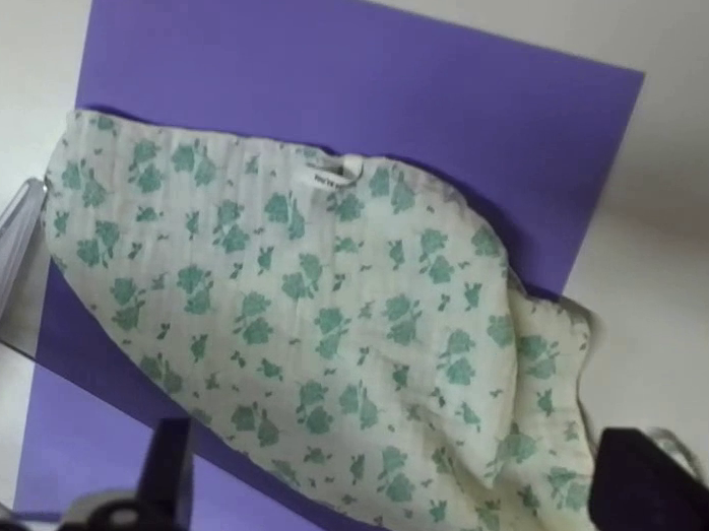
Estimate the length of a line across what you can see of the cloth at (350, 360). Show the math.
Real span: about 17.0 cm
Edge pixels: (287, 484), (442, 182)
Span in the image = sqrt((442 - 287)^2 + (484 - 182)^2) = 339 px
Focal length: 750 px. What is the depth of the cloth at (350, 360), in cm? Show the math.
Depth = focal length * real span / span in the image = 750 * 17.0 / 339 = 37.6 cm
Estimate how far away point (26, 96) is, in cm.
38.4
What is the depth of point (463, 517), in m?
0.340
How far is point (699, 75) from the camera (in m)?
0.328
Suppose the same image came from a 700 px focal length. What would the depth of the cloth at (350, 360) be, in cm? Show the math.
Depth = focal length * real span / span in the image = 700 * 17.0 / 339 = 35.1 cm
